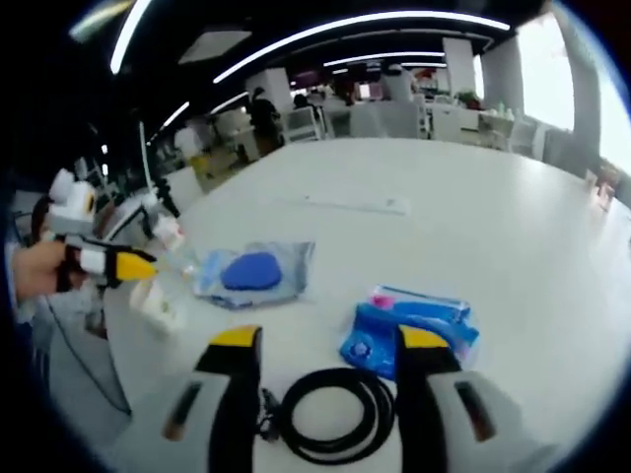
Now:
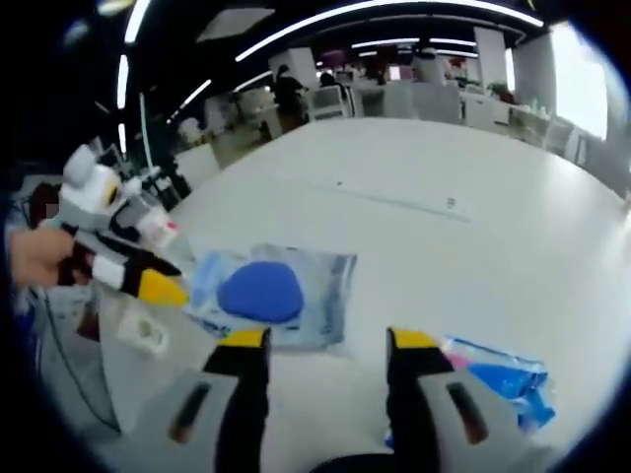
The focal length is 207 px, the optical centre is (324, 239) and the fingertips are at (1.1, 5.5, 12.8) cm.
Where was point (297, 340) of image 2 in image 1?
[277, 296]
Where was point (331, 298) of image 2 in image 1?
[300, 268]
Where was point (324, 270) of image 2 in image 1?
[296, 253]
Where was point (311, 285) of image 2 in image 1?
[287, 263]
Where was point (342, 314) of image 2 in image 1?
[306, 274]
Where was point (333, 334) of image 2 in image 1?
[301, 288]
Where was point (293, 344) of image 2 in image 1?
[274, 299]
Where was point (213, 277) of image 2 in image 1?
[216, 268]
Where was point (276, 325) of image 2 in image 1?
[263, 291]
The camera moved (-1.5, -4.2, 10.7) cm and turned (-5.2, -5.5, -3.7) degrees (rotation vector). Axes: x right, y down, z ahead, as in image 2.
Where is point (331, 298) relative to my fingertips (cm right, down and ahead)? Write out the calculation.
Same point in image 1: (300, 268)
Lens distortion: small
With the camera's turn undone = (300, 268) rotated by (5.2, 5.5, 3.7) degrees = (319, 248)
Parallax in y = 248 - 298 = -50 px
Pixels from centre = 248 - 239 = 9 px
Depth = (focal length × move down - pixels from centre × move ahead) / parallax = (207 × (-4.2) - 9 × 10.7) / (-50) = (-869.4 - 96.3) / (-50) = -965.7 / (-50) = 19.3 cm
Right of the camera ≈ 0.7 cm
Down from the camera ≈ 5.7 cm
From the fingertips = (right, down, depth) - fingertips = (0.7, 5.7, 19.3) - (1.1, 5.5, 12.8) = (-0.4, 0.2, 6.5) cm
Between the fingers? no
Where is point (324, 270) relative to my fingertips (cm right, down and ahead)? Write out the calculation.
Same point in image 1: (296, 253)
Lens distortion: small
With the camera's turn undone = (296, 253) rotated by (5.2, 5.5, 3.7) degrees = (316, 233)
Parallax in y = 233 - 270 = -37 px
Pixels from centre = 233 - 239 = -6 px
Depth = (focal length × move down - pixels from centre × move ahead) / parallax = (207 × (-4.2) - (-6) × 10.7) / (-37) = (-869.4 - (-64.2)) / (-37) = -805.2 / (-37) = 21.8 cm
Right of the camera = (x - centre x) × depth / focal length = (324 - 324) × 21.8 / 207 = 0.0 cm
Down from the camera = (y - centre y) × depth / focal length = (270 - 239) × 21.8 / 207 = 3.3 cm
From the fingertips = (right, down, depth) - fingertips = (0.0, 3.3, 21.8) - (1.1, 5.5, 12.8) = (-1.1, -2.2, 9.0) cm
Between the fingers? no
